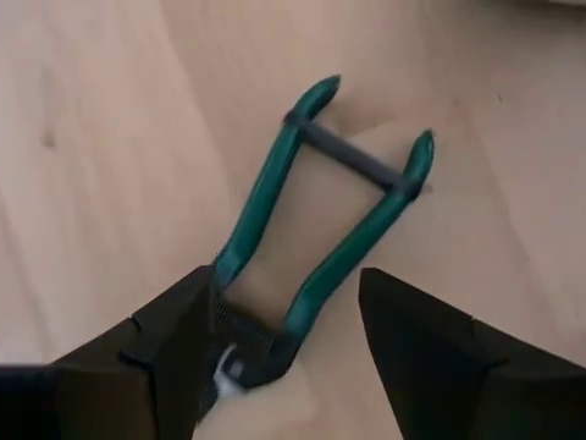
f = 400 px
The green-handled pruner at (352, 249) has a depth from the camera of 0.15 m.
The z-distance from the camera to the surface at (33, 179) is 0.15 m.
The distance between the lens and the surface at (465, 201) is 0.16 m.
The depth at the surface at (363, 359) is 0.16 m.
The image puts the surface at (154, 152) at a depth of 0.15 m.
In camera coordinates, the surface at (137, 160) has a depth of 0.15 m.
